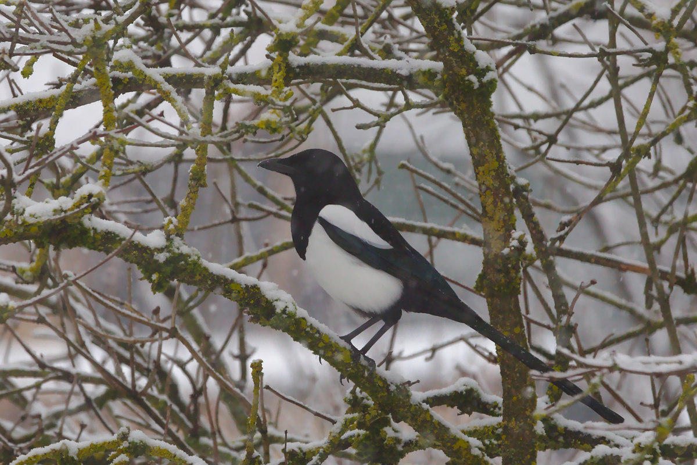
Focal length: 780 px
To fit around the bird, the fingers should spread 11.8 centimetres.
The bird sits 76.2 centimetres from the camera.
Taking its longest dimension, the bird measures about 44.0 centimetres.
